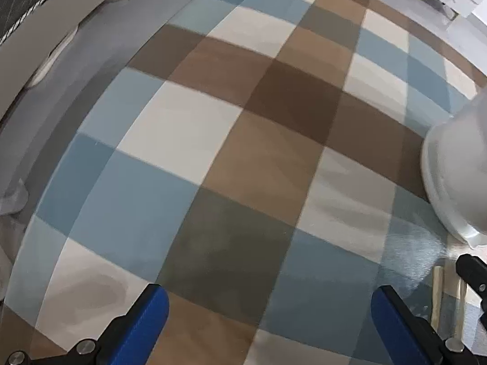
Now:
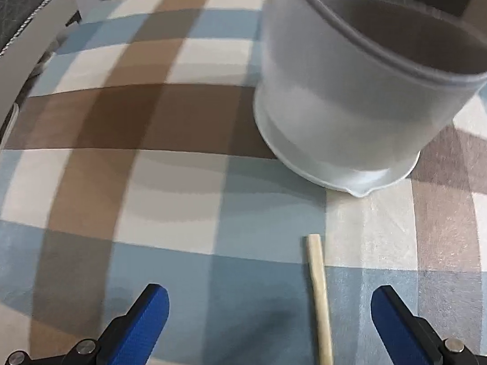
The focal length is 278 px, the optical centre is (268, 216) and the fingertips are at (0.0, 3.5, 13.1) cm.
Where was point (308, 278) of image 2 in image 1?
[431, 298]
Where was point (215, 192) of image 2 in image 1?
[386, 212]
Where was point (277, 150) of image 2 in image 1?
[439, 199]
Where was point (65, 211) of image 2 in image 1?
[230, 176]
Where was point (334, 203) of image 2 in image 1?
[450, 246]
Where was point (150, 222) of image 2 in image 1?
[331, 219]
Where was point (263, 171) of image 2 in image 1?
[417, 208]
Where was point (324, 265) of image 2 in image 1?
[442, 291]
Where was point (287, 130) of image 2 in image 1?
[460, 193]
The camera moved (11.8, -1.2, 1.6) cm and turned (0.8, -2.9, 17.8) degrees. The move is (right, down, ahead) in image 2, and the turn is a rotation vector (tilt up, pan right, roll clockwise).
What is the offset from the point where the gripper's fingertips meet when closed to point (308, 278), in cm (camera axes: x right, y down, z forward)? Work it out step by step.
Match in image 1: (431, 298)
Lens distortion: too large to triangulate
Depth by eye ≈ 14.9 cm
Right of the camera = (x − centre x) × depth ÷ focal length = (308 − 268) × 14.9 ÷ 278 = 2.1 cm
Down from the camera = (y − centre y) × depth ÷ focal length = (278 − 216) × 14.9 ÷ 278 = 3.3 cm
Offset = (right, down, depth) − fingertips = (2.1, 3.3, 14.9) − (0.0, 3.5, 13.1) = (2.1, -0.2, 1.8) cm
Between the fingers? no
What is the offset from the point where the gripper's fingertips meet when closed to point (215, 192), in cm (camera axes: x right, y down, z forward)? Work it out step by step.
Match in image 1: (386, 212)
Lens distortion: small
Corrected for the turn = (386, 212) rotated by (-0.8, 2.9, -17.8) degrees = (396, 177)
Parallax in x = 396 − 215 = 181 px
Pixels from centre = 396 − 268 = 128 px
Depth = (focal length × move right − pixels from centre × move ahead) ÷ parallax = (278 × 11.8 − 128 × 1.6) ÷ 181 = (3280.4 − 204.8) ÷ 181 = 3075.6 ÷ 181 = 17.0 cm
Right of the camera = (x − centre x) × depth ÷ focal length = (215 − 268) × 17.0 ÷ 278 = -3.2 cm
Down from the camera = (y − centre y) × depth ÷ focal length = (192 − 216) × 17.0 ÷ 278 = -1.5 cm
Offset = (right, down, depth) − fingertips = (-3.2, -1.5, 17.0) − (0.0, 3.5, 13.1) = (-3.2, -5.0, 3.9) cm
Between the fingers? no
